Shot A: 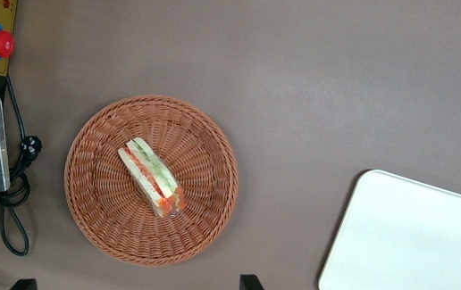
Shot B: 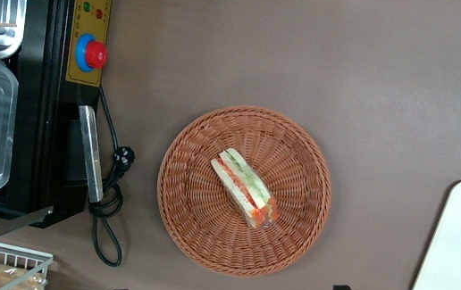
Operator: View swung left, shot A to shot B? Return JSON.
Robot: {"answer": "yes"}
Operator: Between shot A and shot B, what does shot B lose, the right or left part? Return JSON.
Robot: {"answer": "right"}
